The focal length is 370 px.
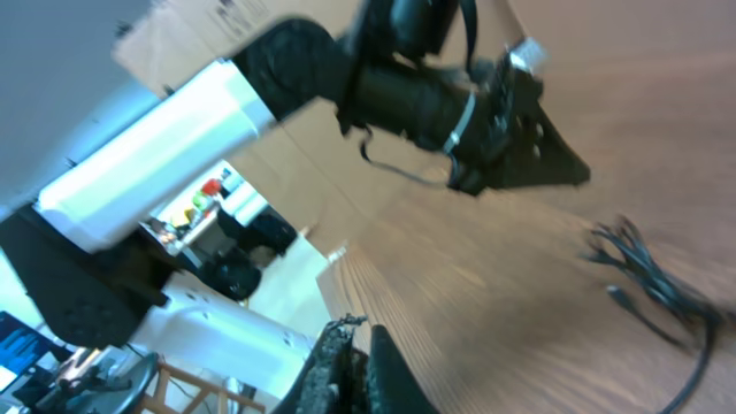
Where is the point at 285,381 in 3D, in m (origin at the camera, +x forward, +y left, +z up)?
(0.372, 0.079, -0.177)

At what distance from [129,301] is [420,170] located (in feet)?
2.654

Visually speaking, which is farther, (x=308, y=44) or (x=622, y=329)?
(x=622, y=329)

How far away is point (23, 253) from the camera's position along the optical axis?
10.48 inches

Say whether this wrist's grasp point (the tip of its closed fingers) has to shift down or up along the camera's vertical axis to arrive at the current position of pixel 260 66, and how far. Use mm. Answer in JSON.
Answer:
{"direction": "up", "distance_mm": 128}

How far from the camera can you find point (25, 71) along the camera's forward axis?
3.073 metres

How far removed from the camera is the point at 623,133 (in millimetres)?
608

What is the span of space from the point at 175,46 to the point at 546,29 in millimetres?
837

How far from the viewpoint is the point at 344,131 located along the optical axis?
31.0 centimetres

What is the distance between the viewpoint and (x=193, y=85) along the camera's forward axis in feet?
0.853

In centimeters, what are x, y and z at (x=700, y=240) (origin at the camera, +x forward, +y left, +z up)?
(41.3, -37.6, -4.0)

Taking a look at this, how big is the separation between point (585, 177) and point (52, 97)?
4162 millimetres

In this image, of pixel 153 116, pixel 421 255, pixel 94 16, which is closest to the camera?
pixel 153 116

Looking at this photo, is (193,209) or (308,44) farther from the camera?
(193,209)

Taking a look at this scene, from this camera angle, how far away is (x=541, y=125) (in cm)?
29.5

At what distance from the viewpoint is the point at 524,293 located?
520 mm

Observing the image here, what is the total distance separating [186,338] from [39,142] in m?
4.014

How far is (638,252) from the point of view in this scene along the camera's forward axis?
1.387 ft

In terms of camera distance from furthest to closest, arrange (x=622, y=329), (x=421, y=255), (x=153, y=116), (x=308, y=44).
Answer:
(x=421, y=255) > (x=622, y=329) > (x=153, y=116) > (x=308, y=44)

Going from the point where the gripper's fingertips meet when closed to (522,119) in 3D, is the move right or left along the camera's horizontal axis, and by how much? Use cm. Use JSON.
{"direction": "right", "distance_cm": 11.9}

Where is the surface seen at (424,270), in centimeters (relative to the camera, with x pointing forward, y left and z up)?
(70.5, -11.4, -12.4)

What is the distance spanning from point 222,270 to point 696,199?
3709mm

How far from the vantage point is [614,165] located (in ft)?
1.887

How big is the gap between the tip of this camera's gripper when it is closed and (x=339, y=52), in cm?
21.2

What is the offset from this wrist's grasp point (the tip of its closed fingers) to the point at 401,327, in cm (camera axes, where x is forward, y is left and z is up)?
(54.4, -6.4, -17.5)

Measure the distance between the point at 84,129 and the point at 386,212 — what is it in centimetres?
355.3

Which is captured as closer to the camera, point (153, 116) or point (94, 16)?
point (153, 116)
